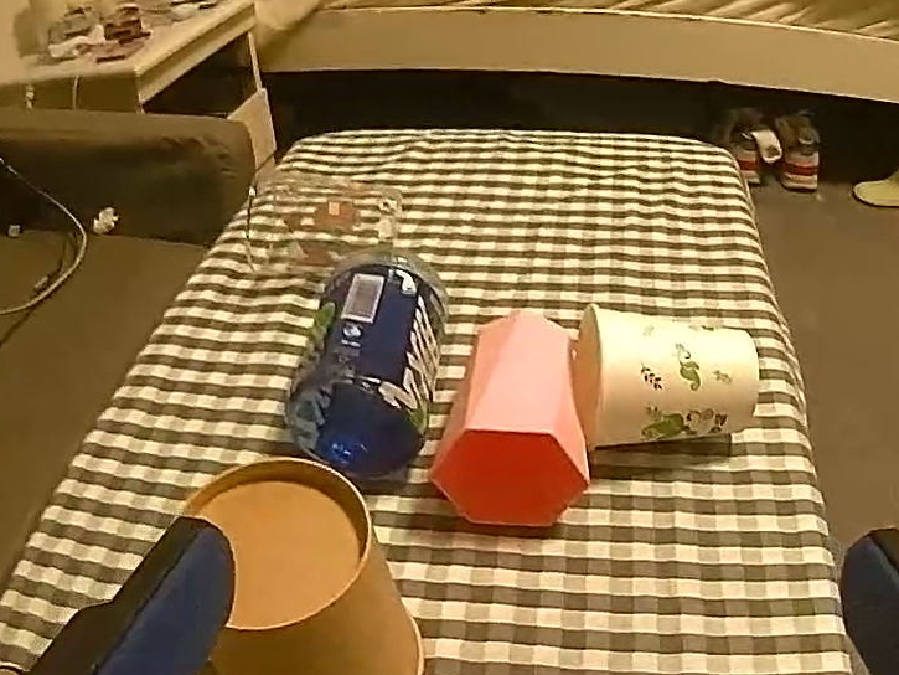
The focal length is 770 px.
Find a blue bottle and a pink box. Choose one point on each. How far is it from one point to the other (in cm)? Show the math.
Blue bottle: at (357, 406), depth ≈ 33.5 cm
Pink box: at (510, 455), depth ≈ 32.0 cm
Difference across the image ≈ 7.1 cm
Depth difference = 33.5 - 32.0 = 1.5 cm
Distance = sqrt(difference across the image^2 + depth difference^2) = sqrt(7.1^2 + 1.5^2) = 7.3 cm
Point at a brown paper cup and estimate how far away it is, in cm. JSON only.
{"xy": [316, 658], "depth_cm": 22.7}
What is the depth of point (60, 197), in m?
0.951
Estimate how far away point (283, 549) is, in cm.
24.2
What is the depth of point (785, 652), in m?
0.288
